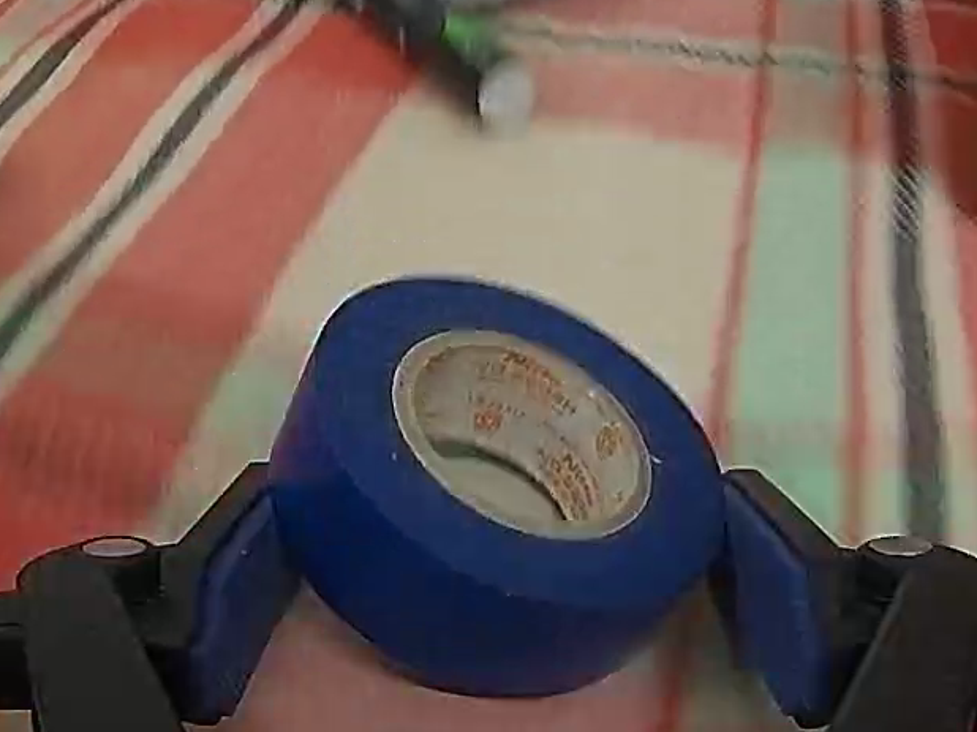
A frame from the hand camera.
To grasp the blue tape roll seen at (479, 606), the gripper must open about 4.7 cm.
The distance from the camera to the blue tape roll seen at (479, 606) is 10.9 cm.
